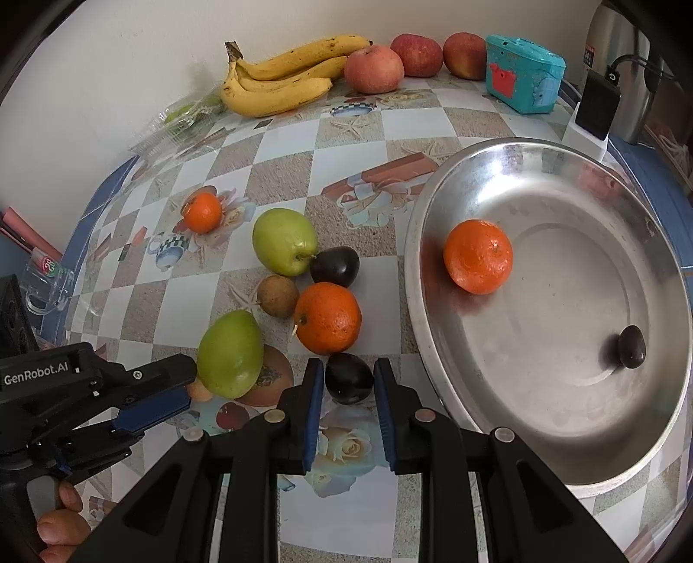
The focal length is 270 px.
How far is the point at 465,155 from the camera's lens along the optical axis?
142mm

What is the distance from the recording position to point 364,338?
147 millimetres

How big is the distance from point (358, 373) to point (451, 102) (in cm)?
29.1

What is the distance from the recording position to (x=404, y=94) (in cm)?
24.0

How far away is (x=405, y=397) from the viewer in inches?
3.48

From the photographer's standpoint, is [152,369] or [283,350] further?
[283,350]

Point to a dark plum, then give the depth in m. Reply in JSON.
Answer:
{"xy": [335, 266], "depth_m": 0.144}

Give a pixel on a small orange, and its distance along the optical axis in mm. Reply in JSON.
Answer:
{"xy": [202, 212], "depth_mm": 192}

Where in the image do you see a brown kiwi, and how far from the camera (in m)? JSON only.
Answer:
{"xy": [277, 296], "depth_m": 0.145}

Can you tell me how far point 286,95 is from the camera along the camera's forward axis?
25.1cm

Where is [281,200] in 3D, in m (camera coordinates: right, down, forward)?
(-0.053, -0.081, 0.206)

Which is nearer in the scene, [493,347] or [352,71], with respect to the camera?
[493,347]

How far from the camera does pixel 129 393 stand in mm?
90

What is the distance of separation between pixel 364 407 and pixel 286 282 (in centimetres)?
8.1

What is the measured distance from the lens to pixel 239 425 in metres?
0.141

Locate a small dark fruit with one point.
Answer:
[631, 347]

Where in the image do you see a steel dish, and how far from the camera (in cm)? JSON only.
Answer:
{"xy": [433, 303], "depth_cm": 12.3}

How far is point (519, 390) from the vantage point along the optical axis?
115 mm

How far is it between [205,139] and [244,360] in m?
0.360

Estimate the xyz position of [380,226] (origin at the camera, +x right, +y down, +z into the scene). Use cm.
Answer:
(2.4, -4.8, 17.3)

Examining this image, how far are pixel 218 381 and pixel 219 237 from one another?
0.134 m

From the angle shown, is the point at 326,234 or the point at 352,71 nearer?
the point at 326,234

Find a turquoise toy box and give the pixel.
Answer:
[524,74]
